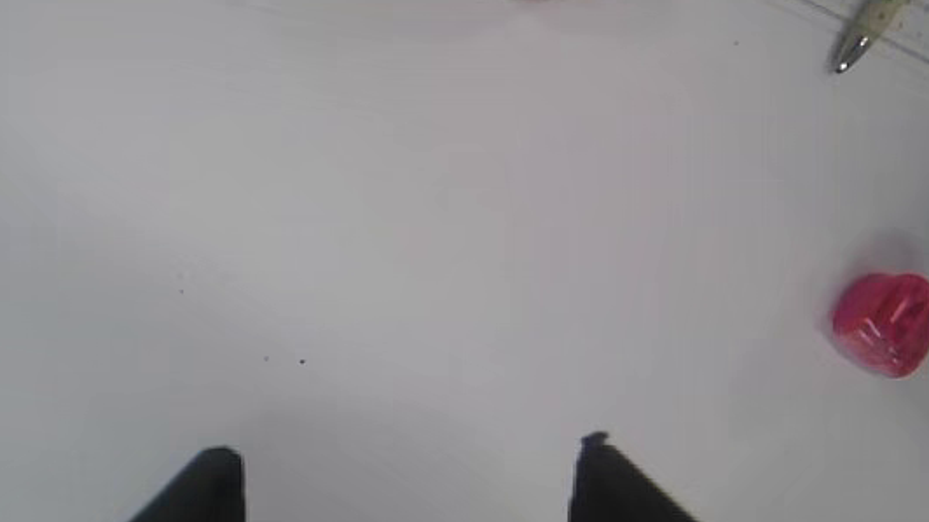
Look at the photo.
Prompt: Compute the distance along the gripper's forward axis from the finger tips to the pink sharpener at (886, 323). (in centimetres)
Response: Around 21.7 cm.

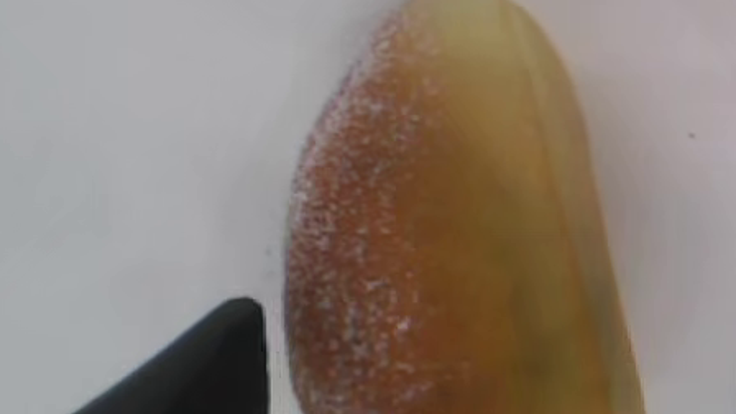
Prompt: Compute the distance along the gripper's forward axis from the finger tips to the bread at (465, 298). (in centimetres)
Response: Around 0.9 cm.

